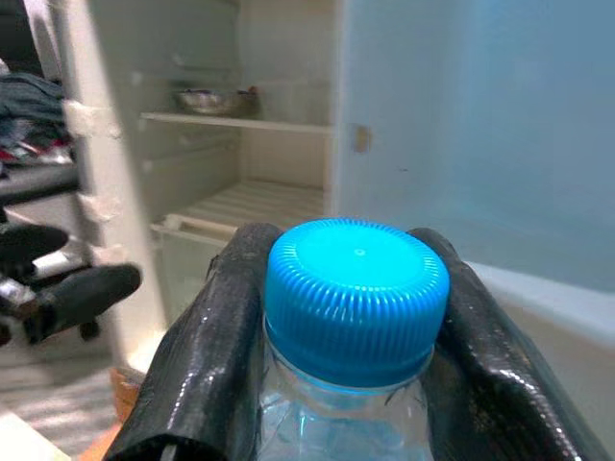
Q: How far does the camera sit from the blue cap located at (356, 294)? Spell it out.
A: Six centimetres
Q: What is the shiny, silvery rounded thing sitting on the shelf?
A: A metal bowl
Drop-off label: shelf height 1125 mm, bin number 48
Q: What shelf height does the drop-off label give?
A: 1125 mm
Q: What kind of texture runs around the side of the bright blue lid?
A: It has fine vertical ridges all the way around.
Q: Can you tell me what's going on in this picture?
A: A gripper with shiny black fingers is holding a clear bottle with a blue cap in front of an open, mostly empty fridge.
